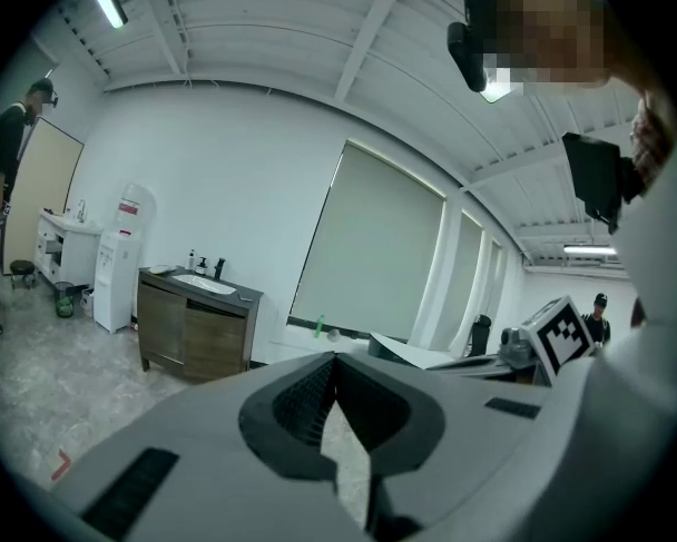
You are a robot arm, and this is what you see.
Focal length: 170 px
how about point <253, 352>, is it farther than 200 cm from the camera No
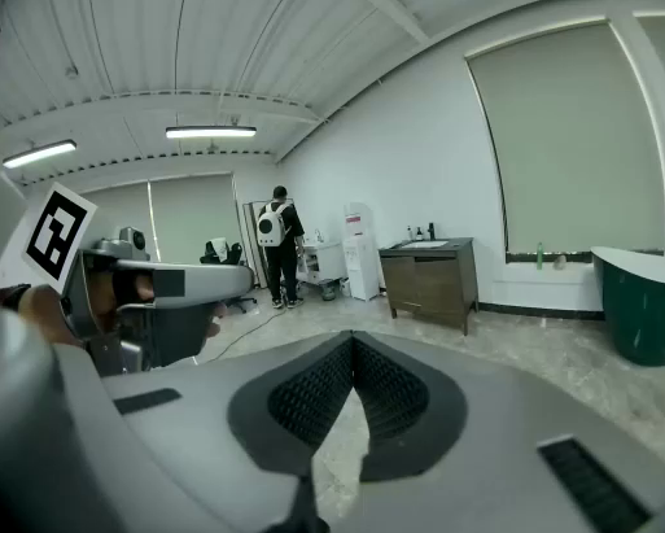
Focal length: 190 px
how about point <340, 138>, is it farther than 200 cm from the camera Yes
